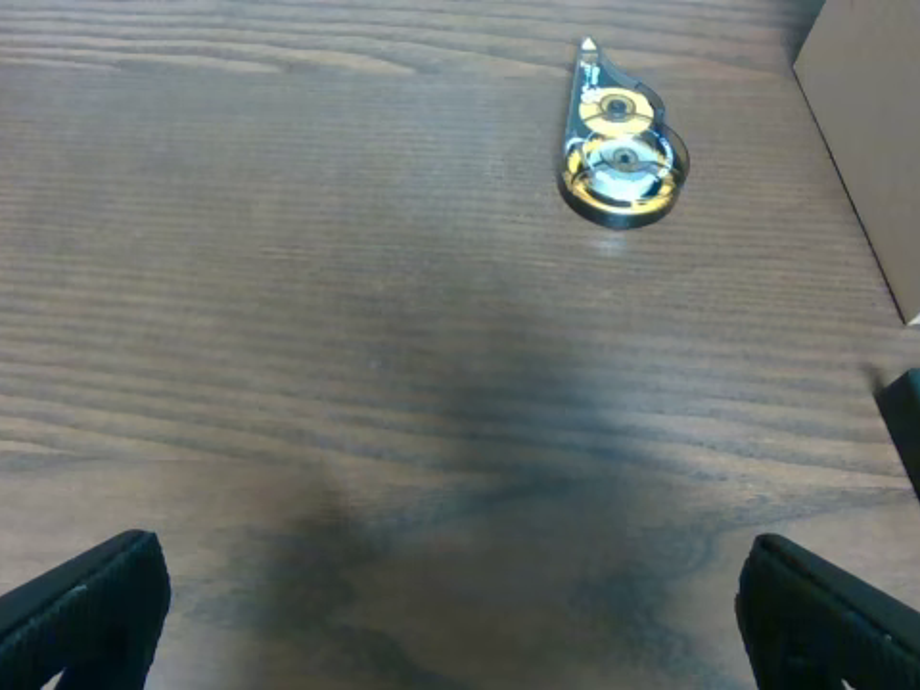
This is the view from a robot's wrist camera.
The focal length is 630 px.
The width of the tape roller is 4.5 cm.
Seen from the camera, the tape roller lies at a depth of 22.8 cm.
